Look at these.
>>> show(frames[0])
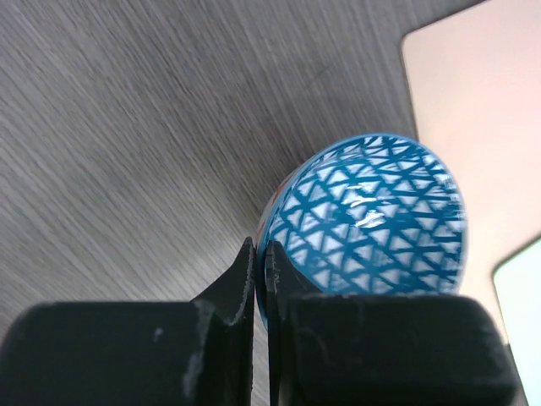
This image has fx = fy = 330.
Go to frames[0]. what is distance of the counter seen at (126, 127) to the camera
157 millimetres
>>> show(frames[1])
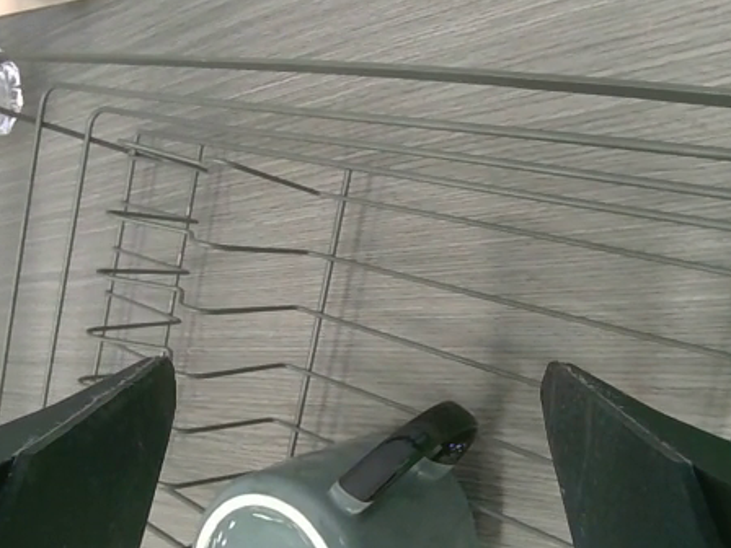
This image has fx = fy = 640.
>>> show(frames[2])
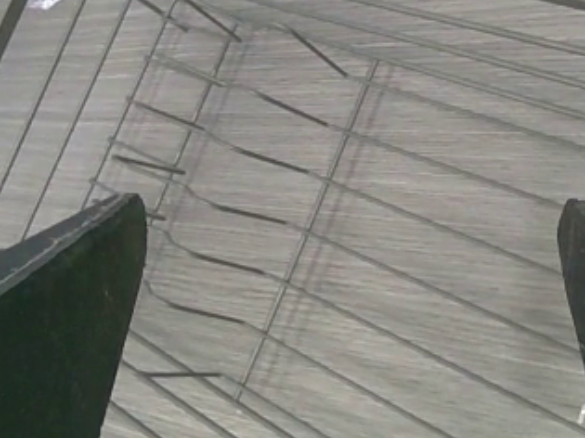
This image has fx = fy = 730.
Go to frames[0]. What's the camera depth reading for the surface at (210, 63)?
160 millimetres
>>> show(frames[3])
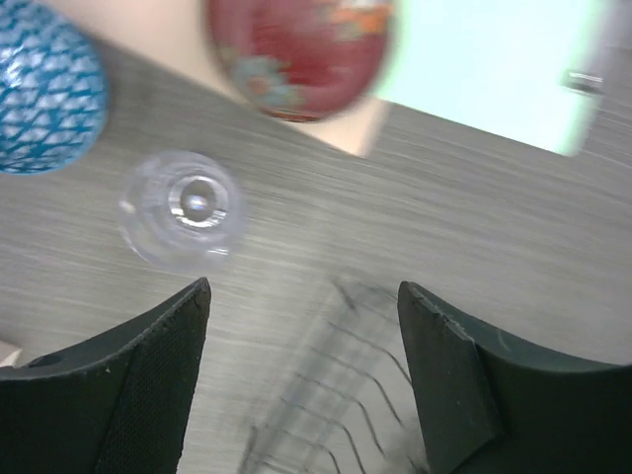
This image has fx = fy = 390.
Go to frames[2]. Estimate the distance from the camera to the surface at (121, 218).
140 millimetres
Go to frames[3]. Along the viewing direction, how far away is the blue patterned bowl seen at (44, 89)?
260 millimetres
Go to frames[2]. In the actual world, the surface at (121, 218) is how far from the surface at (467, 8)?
314 millimetres
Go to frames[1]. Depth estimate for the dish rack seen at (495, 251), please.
297 millimetres
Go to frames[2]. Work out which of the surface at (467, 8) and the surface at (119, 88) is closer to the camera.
The surface at (467, 8)
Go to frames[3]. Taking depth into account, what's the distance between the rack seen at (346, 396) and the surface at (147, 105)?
339 millimetres
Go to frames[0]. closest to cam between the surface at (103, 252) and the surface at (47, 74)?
The surface at (47, 74)
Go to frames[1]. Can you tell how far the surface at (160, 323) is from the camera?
411 millimetres
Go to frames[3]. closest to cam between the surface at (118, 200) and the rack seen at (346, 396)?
The surface at (118, 200)
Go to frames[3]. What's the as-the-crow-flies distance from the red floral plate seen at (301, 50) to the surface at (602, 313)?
434 millimetres
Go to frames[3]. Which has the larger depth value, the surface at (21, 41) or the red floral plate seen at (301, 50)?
The red floral plate seen at (301, 50)
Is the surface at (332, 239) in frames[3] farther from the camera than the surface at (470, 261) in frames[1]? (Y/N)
Y
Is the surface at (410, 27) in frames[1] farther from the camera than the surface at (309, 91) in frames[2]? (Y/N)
N
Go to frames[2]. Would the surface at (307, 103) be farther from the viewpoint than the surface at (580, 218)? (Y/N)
Y
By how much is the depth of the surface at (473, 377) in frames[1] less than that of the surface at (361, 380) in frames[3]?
109 millimetres
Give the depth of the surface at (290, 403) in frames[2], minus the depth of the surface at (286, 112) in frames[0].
239 millimetres
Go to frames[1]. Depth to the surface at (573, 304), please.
277 millimetres
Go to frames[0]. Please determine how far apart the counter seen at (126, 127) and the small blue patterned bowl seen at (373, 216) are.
137 millimetres
